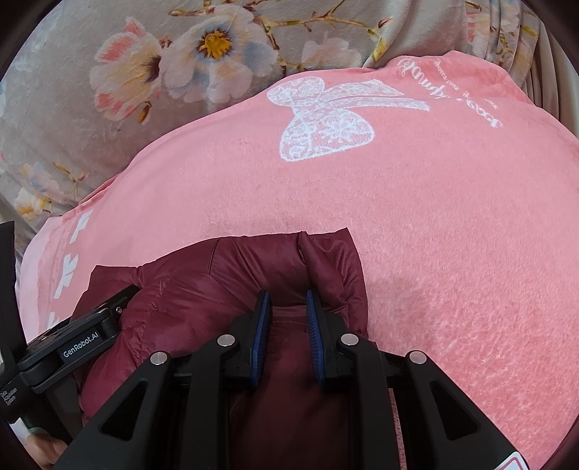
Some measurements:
Ranking the spot at pixel (168, 303) and the pink blanket at (434, 217) by distance from the camera, which comes out farther? Return JSON.
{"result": "pink blanket at (434, 217)"}

Which is closer to where the photo was taken from, the jacket at (253, 268) or the spot at pixel (351, 232)? Return JSON.
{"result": "jacket at (253, 268)"}

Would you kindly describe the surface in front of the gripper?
It is a soft pink fabric surface with white printed designs.

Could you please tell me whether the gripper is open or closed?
The gripper is open, with a gap between its dark fingers.

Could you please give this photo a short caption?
Gripper over a shiny maroon garment

Is the spot at pixel (426, 97) less than 7 in out from the lens? Return JSON.
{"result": false}

